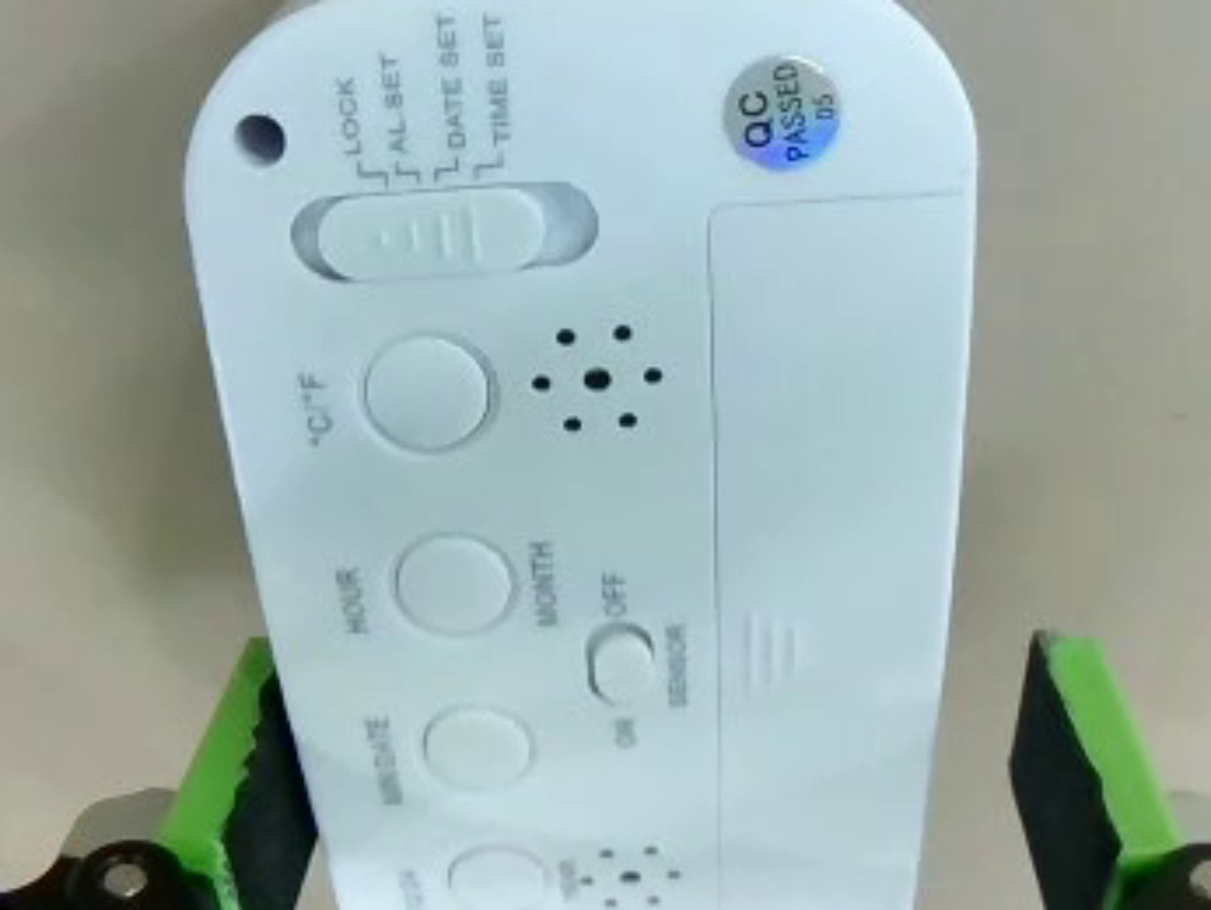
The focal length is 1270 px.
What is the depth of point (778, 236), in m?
0.11
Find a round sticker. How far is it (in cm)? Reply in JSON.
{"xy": [782, 113], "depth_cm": 10.4}
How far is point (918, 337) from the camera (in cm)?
11.3
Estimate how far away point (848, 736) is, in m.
0.13
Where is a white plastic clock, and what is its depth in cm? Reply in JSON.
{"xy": [579, 218], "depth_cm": 10.7}
